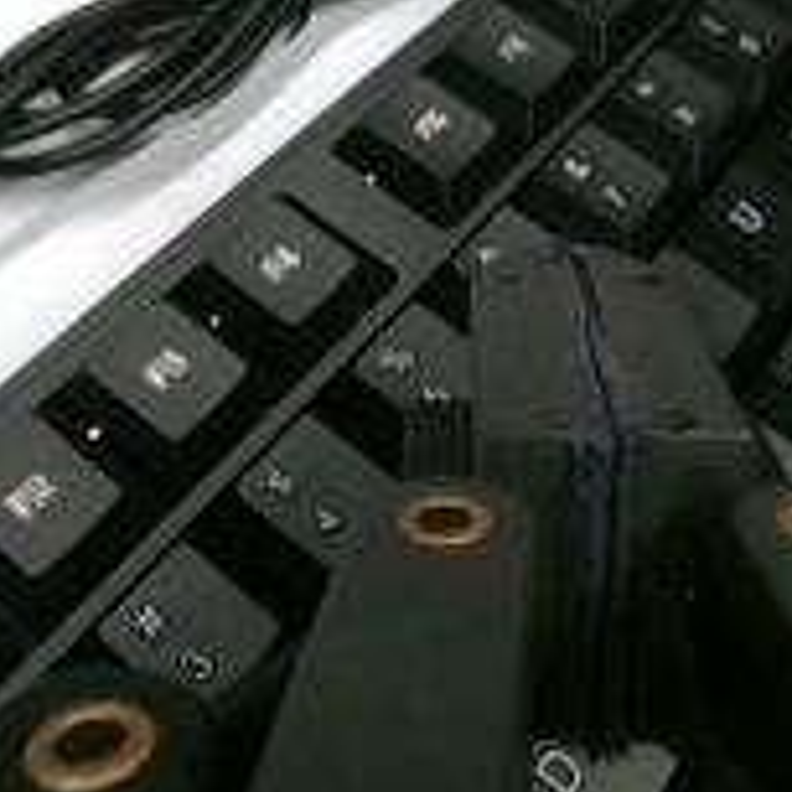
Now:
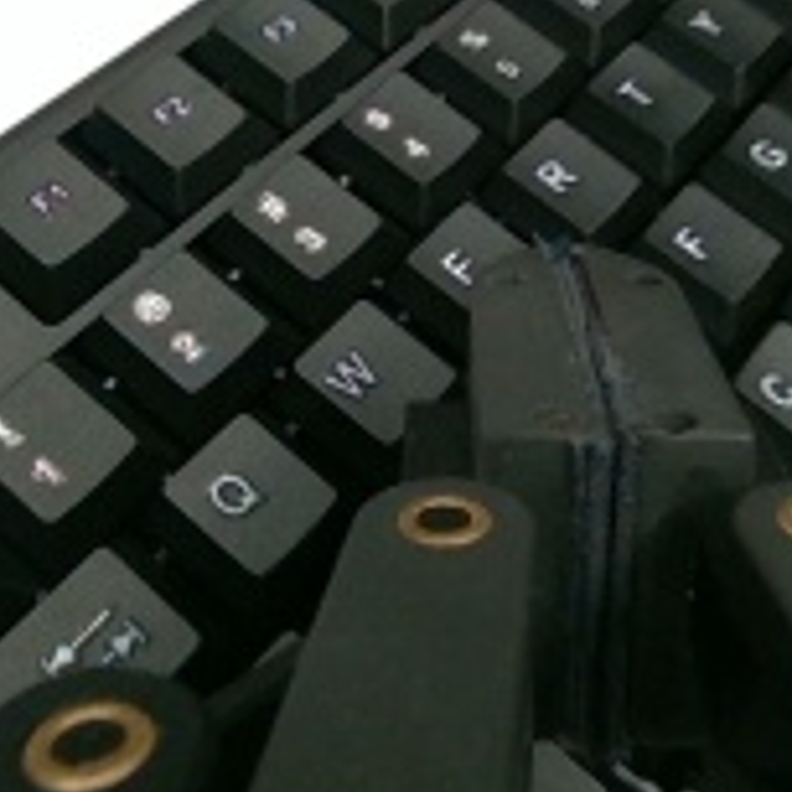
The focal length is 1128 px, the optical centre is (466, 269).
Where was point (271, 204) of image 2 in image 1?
[150, 619]
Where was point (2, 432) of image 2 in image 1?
out of view
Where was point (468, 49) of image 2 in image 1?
[391, 374]
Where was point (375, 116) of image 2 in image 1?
[278, 480]
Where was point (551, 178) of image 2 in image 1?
hidden
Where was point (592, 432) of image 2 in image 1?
on the gripper
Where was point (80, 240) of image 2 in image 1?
out of view
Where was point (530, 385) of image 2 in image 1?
on the gripper
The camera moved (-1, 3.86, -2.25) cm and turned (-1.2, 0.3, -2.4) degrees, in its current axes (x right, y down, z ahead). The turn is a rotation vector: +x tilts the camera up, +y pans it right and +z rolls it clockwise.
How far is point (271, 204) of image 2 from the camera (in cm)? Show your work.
In image 1: (150, 619)
Lens distortion: small
With the camera's turn undone = (150, 619) rotated by (1.2, -0.3, 2.4) degrees = (132, 580)
Parallax in y = 580 − 204 = 376 px
Pixels from centre = 580 − 269 = 311 px
Depth = (focal length × move down − pixels from centre × move ahead) / parallax = (1128 × 3.86 − 311 × (-2.25)) / 376 = (4354.08 − (-699.75)) / 376 = 5053.83 / 376 = 13.4 cm
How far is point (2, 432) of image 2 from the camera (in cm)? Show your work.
In image 1: out of view, so can't triangulate
Depth by eye ≈ 11.5 cm
